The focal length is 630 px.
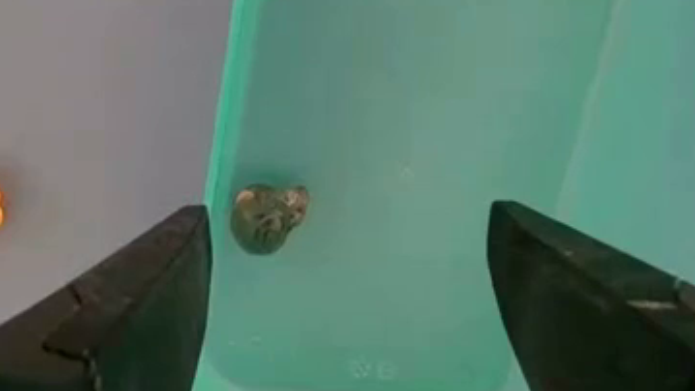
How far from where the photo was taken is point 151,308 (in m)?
0.074

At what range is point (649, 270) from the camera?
3.26 inches

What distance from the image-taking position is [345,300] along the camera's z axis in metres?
0.215

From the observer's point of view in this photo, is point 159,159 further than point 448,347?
No

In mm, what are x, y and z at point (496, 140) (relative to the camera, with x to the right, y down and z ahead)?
(47, -18, 207)

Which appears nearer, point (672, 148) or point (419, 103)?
point (672, 148)

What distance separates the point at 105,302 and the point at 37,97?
13.0 cm

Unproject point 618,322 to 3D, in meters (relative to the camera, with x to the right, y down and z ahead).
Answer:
(0.030, 0.014, 0.075)

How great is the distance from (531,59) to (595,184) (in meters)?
0.047

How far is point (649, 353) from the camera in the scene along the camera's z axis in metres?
0.071

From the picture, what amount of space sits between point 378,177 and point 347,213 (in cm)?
1.5

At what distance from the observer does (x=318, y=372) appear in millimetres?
223

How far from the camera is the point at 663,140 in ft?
0.603

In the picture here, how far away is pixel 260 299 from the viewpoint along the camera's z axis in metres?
0.209

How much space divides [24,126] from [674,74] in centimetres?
18.9

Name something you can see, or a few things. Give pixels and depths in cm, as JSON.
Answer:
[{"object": "dark grey skull-like trinket", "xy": [266, 215], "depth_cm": 19.4}]

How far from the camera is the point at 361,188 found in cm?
20.3
